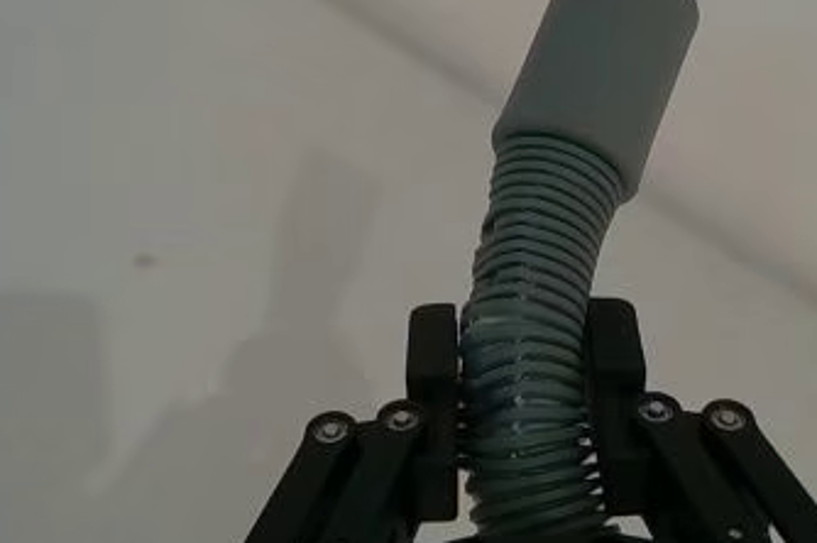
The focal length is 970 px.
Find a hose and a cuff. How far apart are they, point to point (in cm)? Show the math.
Hose: at (539, 306), depth ≈ 15.9 cm
Cuff: at (602, 57), depth ≈ 17.0 cm
Difference across the image ≈ 4.5 cm
Depth difference = 17.0 − 15.9 = 1.1 cm
Total distance = √(difference across the image² + depth difference²) = √(4.5² + 1.1²) = 4.6 cm
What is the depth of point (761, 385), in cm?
35.2
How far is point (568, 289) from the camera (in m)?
0.161
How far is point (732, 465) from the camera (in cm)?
14.4
